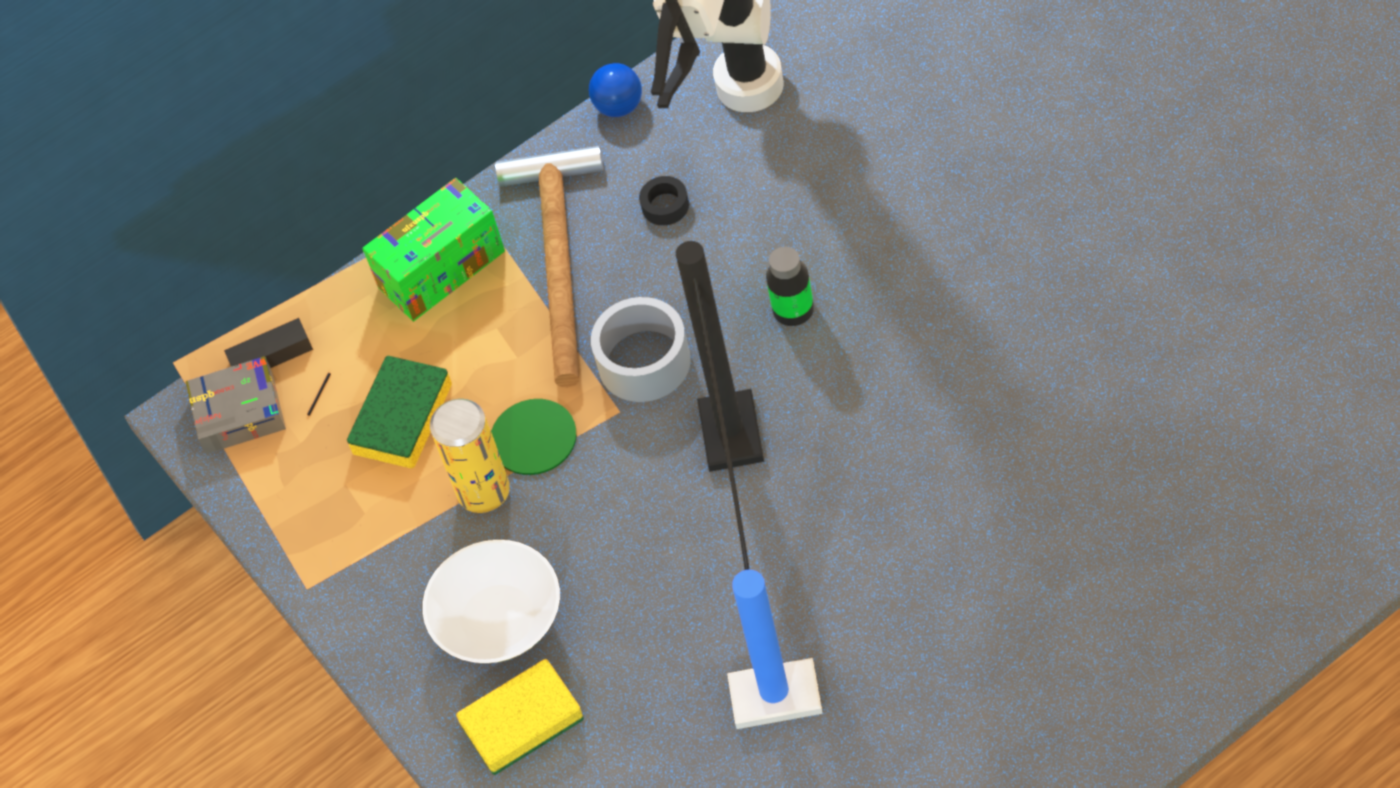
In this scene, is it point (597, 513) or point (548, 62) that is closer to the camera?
point (597, 513)

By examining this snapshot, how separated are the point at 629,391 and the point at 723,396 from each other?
5.40 inches

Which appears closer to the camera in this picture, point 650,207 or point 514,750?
point 514,750

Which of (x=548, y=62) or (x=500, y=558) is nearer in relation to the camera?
(x=500, y=558)

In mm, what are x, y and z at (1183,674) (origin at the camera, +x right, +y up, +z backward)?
(441, -256, -2590)

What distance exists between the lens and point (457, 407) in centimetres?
268.9

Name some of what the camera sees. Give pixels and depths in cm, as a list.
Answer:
- can [470, 455]: 268.8 cm
- bottle [789, 287]: 279.8 cm

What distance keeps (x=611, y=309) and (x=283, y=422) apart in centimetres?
35.0

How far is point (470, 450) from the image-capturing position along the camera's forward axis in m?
2.68

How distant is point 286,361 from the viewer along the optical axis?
2.91 meters

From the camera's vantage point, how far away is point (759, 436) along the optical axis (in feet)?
9.09

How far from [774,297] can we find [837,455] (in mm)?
176

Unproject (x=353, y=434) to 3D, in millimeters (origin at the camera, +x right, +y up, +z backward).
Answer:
(-344, -40, -2817)

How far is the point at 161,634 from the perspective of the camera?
3590mm

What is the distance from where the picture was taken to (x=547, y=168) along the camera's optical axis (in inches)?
116.83

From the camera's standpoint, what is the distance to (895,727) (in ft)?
8.53

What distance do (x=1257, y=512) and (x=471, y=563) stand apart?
74.7 cm

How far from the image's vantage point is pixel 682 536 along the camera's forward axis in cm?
273.7
